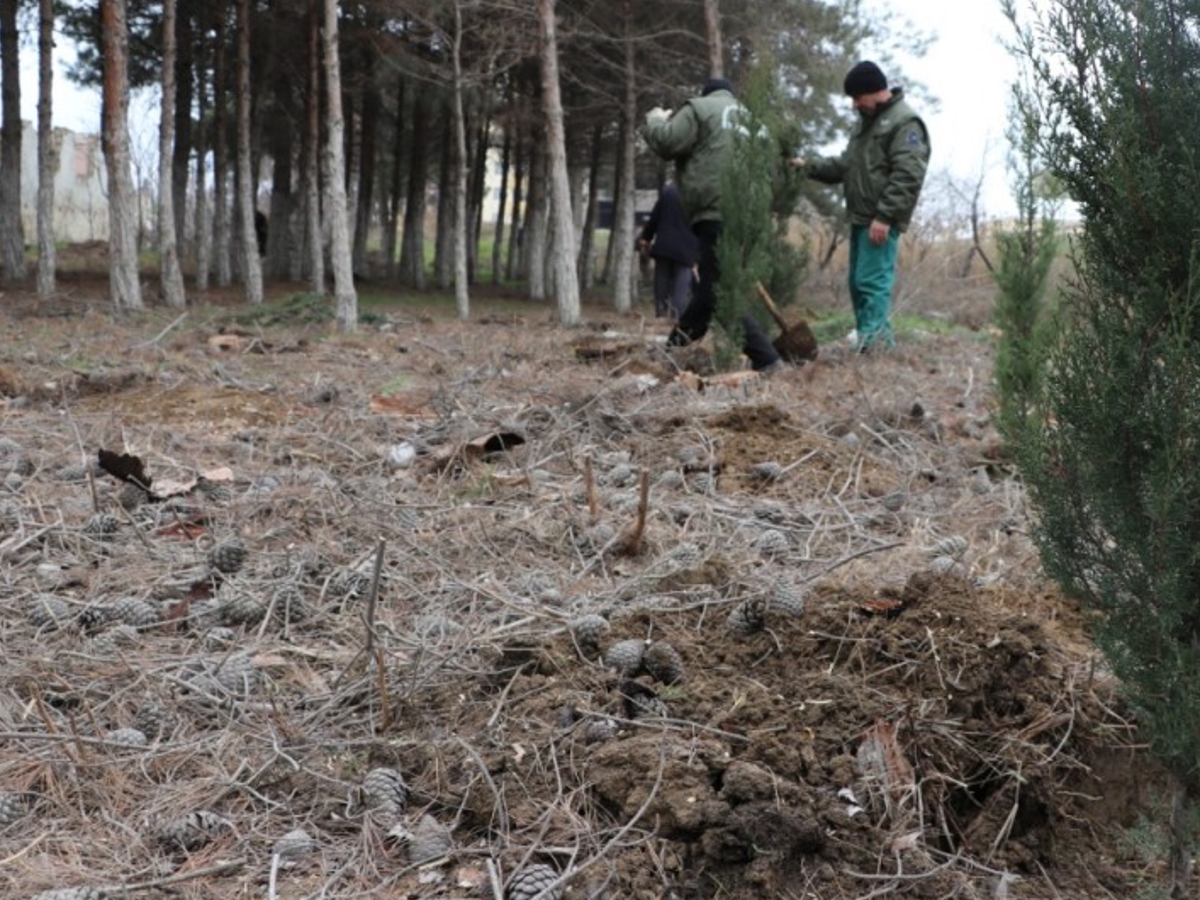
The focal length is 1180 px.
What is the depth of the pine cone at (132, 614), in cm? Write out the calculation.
Edges: (108, 603), (158, 619)
Real span ~ 17.1 cm
Span in the image = sqrt((158 - 108)**2 + (619 - 603)**2) = 52 px
Depth = focal length * real span / span in the image = 1180 * 17.1 / 52 = 388.0 cm
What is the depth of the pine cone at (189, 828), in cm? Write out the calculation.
Edges: (160, 844), (225, 818)
Real span ~ 16.0 cm
Span in the image = sqrt((225 - 160)**2 + (844 - 818)**2) = 70 px
Depth = focal length * real span / span in the image = 1180 * 16.0 / 70 = 269.7 cm
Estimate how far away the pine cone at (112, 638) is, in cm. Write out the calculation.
Edges: (91, 645), (138, 631)
Real span ~ 15.1 cm
Span in the image = sqrt((138 - 91)**2 + (645 - 631)**2) = 49 px
Depth = focal length * real span / span in the image = 1180 * 15.1 / 49 = 363.6 cm
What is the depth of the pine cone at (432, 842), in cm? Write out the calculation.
Edges: (425, 813), (425, 864)
Real span ~ 11.4 cm
Span in the image = 864 - 813 = 51 px
Depth = focal length * real span / span in the image = 1180 * 11.4 / 51 = 263.8 cm
